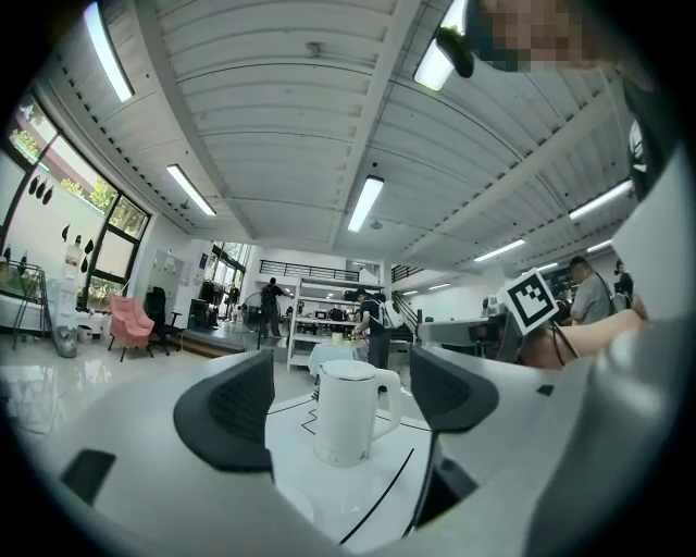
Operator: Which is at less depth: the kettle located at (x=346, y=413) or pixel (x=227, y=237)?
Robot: kettle located at (x=346, y=413)
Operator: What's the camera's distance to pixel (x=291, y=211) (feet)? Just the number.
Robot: 9.2
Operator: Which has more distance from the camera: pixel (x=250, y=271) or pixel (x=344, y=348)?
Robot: pixel (x=250, y=271)
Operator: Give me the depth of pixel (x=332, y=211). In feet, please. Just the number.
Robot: 9.0
